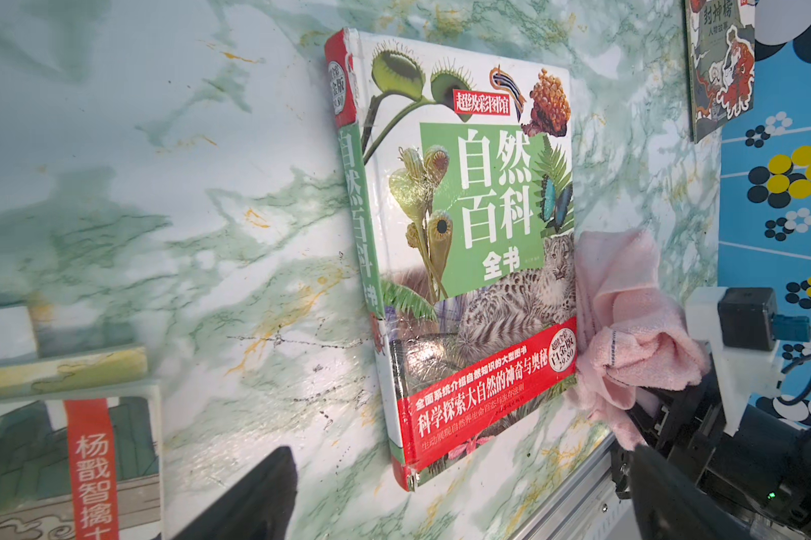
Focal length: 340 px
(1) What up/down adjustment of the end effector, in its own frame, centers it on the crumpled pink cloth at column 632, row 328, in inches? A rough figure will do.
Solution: down 3 in
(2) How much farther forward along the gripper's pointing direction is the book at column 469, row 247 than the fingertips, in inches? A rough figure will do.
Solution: approx. 6 in
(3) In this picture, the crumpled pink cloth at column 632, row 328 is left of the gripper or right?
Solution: right
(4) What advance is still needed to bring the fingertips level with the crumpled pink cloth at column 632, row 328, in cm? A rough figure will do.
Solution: approx. 15 cm
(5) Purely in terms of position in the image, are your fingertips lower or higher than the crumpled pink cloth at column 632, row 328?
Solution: lower
